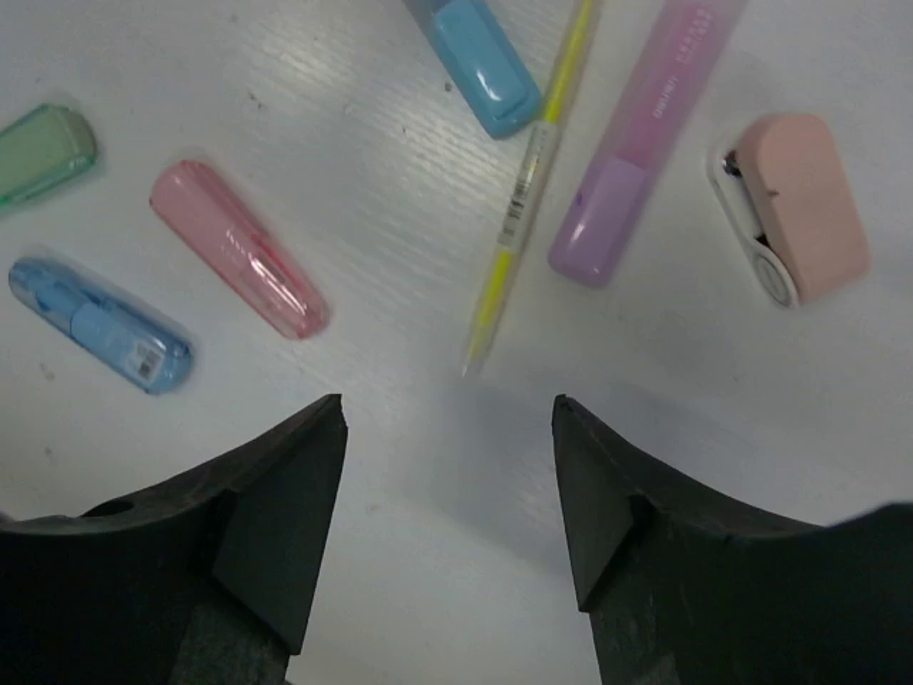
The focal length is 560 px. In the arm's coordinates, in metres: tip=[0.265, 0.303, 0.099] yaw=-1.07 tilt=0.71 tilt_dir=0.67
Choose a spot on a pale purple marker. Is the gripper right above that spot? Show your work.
Pale purple marker: pixel (642, 141)
Going straight down, the gripper lands at: (485, 351)
Error right in the picture ≈ 0.057 m
Error up in the picture ≈ 0.078 m
Picture right, in the arm's axes = (cos(yaw), sin(yaw)) = (cos(-1.07), sin(-1.07)) = (0.480, -0.877)
Picture up, in the arm's axes = (-sin(yaw), cos(yaw)) = (0.877, 0.480)
Move = error right × picture right + error up × picture up = 0.057 × (0.480, -0.877) + 0.078 × (0.877, 0.480) = (0.096, -0.013) m
Target = tip + move = (0.265, 0.303) + (0.096, -0.013) = (0.361, 0.290) m
Distance to move = √(0.096² + (-0.013)²) = 0.097 m
Lined up (within 0.02 m)? 0.097 ≥ 0.02, so no
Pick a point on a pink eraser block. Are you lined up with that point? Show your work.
Pink eraser block: pixel (801, 201)
Going straight down, the gripper lands at: (485, 351)
Error right in the picture ≈ 0.101 m
Error up in the picture ≈ 0.056 m
Picture right, in the arm's axes = (cos(yaw), sin(yaw)) = (cos(-1.07), sin(-1.07)) = (0.480, -0.877)
Picture up, in the arm's axes = (-sin(yaw), cos(yaw)) = (0.877, 0.480)
Move = error right × picture right + error up × picture up = 0.101 × (0.480, -0.877) + 0.056 × (0.877, 0.480) = (0.098, -0.062) m
Target = tip + move = (0.265, 0.303) + (0.098, -0.062) = (0.363, 0.241) m
Distance to move = √(0.098² + (-0.062)²) = 0.116 m
Lined up (within 0.02 m)? 0.116 ≥ 0.02, so no
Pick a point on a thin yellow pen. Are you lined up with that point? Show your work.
Thin yellow pen: pixel (528, 186)
Going straight down, the gripper lands at: (485, 351)
Error right in the picture ≈ 0.016 m
Error up in the picture ≈ 0.065 m
Picture right, in the arm's axes = (cos(yaw), sin(yaw)) = (cos(-1.07), sin(-1.07)) = (0.480, -0.877)
Picture up, in the arm's axes = (-sin(yaw), cos(yaw)) = (0.877, 0.480)
Move = error right × picture right + error up × picture up = 0.016 × (0.480, -0.877) + 0.065 × (0.877, 0.480) = (0.065, 0.017) m
Target = tip + move = (0.265, 0.303) + (0.065, 0.017) = (0.330, 0.320) m
Distance to move = √(0.065² + 0.017²) = 0.067 m
Lined up (within 0.02 m)? 0.067 ≥ 0.02, so no
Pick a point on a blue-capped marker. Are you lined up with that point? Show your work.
Blue-capped marker: pixel (478, 64)
Going straight down, the gripper lands at: (485, 351)
Error right in the picture ≈ -0.001 m
Error up in the picture ≈ 0.105 m
Picture right, in the arm's axes = (cos(yaw), sin(yaw)) = (cos(-1.07), sin(-1.07)) = (0.480, -0.877)
Picture up, in the arm's axes = (-sin(yaw), cos(yaw)) = (0.877, 0.480)
Move = error right × picture right + error up × picture up = -0.001 × (0.480, -0.877) + 0.105 × (0.877, 0.480) = (0.092, 0.051) m
Target = tip + move = (0.265, 0.303) + (0.092, 0.051) = (0.357, 0.354) m
Distance to move = √(0.092² + 0.051²) = 0.105 m
Lined up (within 0.02 m)? 0.105 ≥ 0.02, so no
